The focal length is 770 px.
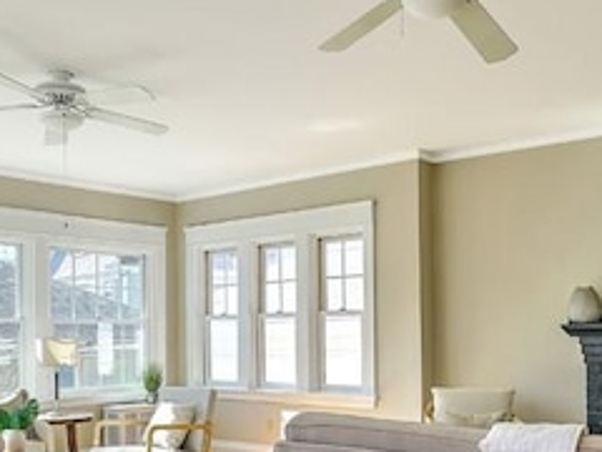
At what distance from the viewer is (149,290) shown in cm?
803

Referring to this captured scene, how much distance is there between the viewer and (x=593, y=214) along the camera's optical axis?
18.7 ft

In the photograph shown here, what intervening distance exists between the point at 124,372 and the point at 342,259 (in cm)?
262

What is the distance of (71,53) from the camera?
4184 millimetres

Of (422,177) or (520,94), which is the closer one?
(520,94)

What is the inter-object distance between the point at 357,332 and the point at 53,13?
398cm

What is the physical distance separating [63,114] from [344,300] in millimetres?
3196

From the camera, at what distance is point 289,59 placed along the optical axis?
430cm

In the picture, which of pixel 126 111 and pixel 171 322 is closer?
pixel 126 111

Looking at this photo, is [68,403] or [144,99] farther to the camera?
[68,403]

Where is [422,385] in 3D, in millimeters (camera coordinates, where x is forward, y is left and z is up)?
(6152, -1005, -1321)

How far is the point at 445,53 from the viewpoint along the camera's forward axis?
4242 millimetres

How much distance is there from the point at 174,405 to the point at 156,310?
214 centimetres

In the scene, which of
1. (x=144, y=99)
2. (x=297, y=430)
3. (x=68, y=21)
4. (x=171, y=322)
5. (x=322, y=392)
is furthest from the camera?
(x=171, y=322)

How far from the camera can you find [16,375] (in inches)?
272

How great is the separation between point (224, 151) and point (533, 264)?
8.66 feet

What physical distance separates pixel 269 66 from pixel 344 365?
10.8 feet

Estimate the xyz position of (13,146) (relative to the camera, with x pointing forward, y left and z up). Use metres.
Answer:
(6.24, 2.25, 0.59)

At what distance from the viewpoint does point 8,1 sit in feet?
11.7

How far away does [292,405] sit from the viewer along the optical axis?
704cm

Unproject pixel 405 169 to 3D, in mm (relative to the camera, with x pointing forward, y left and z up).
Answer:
(6524, -882, 446)

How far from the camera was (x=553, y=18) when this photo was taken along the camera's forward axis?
12.3 ft

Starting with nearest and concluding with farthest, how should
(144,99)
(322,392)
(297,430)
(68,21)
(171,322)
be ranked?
(297,430) → (68,21) → (144,99) → (322,392) → (171,322)
